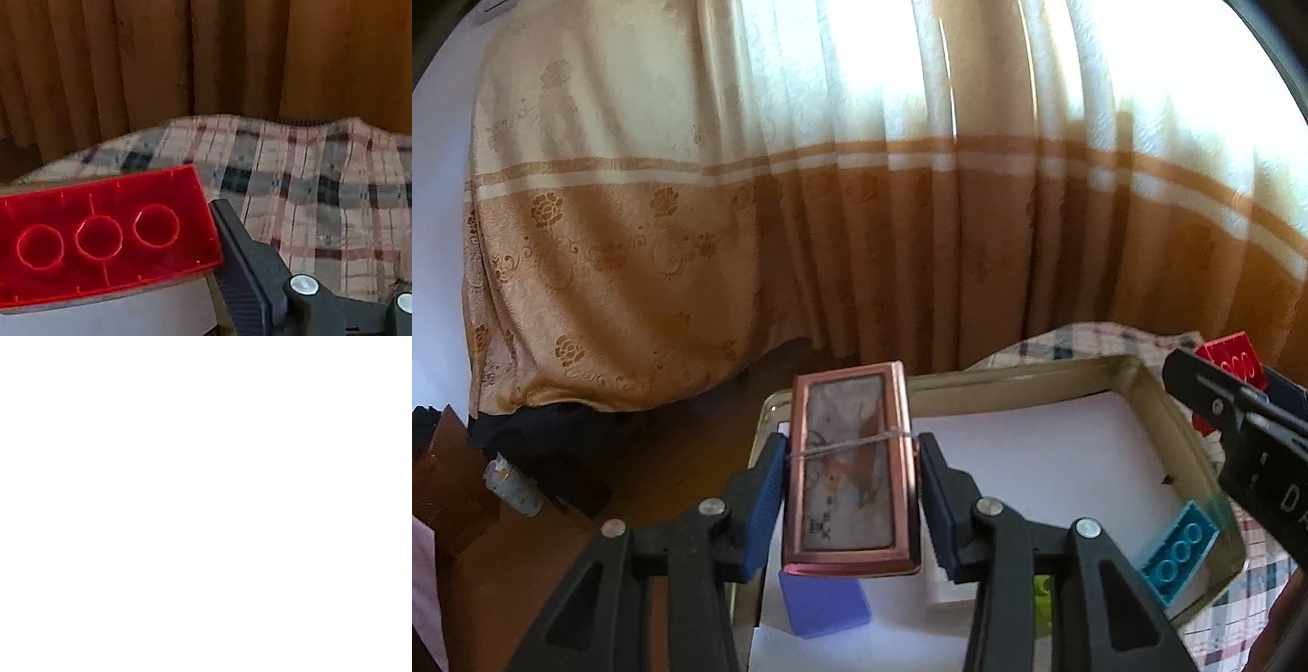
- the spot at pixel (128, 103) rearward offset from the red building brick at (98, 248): 24.9 inches
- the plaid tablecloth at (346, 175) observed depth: 12.3 inches
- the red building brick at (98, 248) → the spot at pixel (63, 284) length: 0.5 inches
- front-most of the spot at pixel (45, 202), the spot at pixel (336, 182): The spot at pixel (45, 202)
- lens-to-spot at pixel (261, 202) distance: 11.6 inches
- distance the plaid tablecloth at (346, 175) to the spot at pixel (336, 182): 0.5 inches
